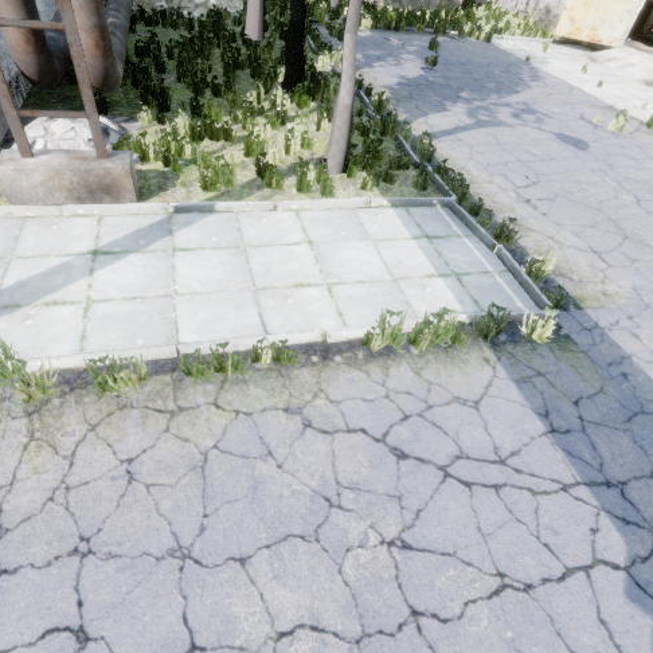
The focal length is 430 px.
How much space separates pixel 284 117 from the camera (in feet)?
32.5

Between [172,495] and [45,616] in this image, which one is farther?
[172,495]

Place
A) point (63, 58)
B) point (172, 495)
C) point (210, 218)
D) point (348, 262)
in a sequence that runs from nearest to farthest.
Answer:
point (172, 495)
point (348, 262)
point (210, 218)
point (63, 58)

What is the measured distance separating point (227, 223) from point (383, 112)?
6.64m

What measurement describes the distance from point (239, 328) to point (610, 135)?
12728mm

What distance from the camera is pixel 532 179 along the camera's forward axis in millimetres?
9408

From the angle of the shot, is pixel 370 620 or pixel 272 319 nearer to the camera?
pixel 370 620

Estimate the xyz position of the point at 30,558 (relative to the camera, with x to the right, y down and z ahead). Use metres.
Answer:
(-2.23, 1.75, 3.08)

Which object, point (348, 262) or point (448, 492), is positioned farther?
point (348, 262)

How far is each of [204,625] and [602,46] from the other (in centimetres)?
2752

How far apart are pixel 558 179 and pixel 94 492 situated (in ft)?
34.1

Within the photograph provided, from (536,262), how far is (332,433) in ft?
15.8

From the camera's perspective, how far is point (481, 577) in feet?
11.1

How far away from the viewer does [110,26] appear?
934cm

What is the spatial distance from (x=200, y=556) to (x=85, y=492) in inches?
45.2

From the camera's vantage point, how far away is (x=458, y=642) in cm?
303

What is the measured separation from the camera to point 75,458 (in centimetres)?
369

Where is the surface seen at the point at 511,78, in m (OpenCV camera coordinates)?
(6.46, -8.63, 15.81)

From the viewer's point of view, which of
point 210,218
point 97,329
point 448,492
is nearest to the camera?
point 448,492

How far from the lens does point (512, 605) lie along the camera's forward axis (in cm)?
326

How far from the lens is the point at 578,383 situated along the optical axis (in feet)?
16.9

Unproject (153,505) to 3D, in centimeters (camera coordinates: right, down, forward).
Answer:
(-145, 151, 348)

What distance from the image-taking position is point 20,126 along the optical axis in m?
6.00
